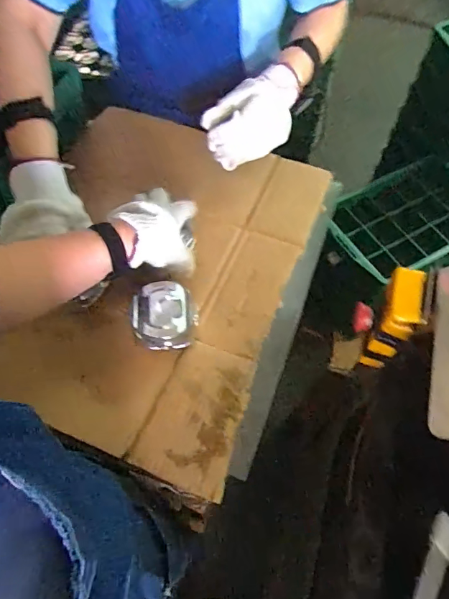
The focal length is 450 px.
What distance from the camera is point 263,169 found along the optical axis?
0.807 meters

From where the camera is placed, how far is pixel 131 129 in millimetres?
806

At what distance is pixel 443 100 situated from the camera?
146.7 centimetres

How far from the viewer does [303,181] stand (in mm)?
791

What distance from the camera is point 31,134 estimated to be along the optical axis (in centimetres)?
58.7

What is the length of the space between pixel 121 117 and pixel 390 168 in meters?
1.095

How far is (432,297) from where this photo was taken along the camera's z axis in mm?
511

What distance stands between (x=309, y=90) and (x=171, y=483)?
0.649m

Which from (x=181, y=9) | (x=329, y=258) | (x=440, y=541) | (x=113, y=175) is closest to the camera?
(x=440, y=541)

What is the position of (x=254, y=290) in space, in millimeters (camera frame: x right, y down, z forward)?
(43, -12, 633)

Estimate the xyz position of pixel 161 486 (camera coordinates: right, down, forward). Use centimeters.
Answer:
(-7.3, 21.9, 52.0)

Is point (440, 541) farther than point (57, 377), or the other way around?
point (57, 377)

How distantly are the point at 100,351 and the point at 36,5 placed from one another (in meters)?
0.470

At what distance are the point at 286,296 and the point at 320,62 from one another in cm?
40.5

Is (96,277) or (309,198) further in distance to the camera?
(309,198)

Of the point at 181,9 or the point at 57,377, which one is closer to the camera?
the point at 57,377

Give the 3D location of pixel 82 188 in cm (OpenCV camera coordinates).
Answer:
(-25.8, -20.2, 81.8)

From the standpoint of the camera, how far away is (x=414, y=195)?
1465 millimetres

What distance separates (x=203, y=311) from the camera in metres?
0.612

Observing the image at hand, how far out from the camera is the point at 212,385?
573 mm

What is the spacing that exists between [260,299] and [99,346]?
23.3 centimetres

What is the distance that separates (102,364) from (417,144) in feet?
4.545

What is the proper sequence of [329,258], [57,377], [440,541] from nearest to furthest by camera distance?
[440,541] < [57,377] < [329,258]
